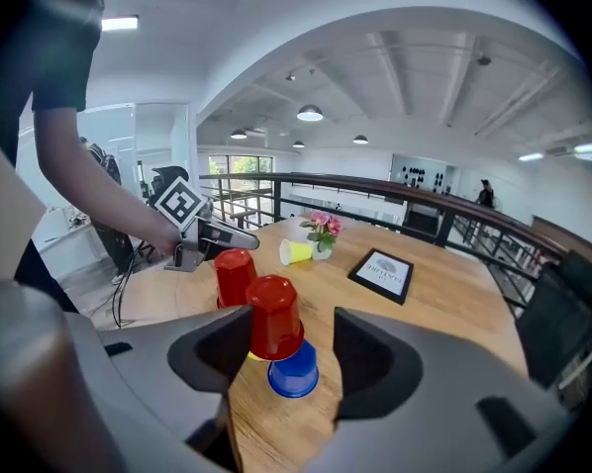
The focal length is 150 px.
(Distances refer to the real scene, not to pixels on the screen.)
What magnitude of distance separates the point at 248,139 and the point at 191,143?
3231 mm

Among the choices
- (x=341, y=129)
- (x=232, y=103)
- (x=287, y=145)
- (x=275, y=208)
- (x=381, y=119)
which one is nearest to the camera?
(x=275, y=208)

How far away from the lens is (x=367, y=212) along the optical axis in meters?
5.155

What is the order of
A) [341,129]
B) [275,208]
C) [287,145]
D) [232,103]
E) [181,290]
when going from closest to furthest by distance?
[181,290]
[275,208]
[232,103]
[341,129]
[287,145]

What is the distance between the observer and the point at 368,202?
204.36 inches

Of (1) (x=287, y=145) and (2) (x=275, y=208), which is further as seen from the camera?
(1) (x=287, y=145)

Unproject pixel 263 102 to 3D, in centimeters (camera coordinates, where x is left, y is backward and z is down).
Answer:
(92.8, -343.6, -392.1)

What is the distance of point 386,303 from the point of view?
0.296 meters

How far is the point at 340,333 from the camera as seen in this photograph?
79 mm

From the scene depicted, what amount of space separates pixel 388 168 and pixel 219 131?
600.0cm

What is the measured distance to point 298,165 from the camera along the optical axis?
6.228 meters

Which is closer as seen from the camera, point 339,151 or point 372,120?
point 372,120

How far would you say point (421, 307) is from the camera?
10.79 inches

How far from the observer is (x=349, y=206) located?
554.5 centimetres

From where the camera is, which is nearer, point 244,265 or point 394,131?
point 244,265

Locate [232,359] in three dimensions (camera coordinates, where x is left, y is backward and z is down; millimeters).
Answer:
(35, -65, 68)

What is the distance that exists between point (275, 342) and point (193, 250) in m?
0.201

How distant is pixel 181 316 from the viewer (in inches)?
9.35

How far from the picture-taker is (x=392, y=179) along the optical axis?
509.2 cm

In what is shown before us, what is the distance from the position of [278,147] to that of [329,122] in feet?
7.159

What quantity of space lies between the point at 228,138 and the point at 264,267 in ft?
18.188

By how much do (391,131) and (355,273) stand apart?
19.212 feet

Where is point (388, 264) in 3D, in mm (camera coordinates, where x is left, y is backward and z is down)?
(-288, -418, 88)
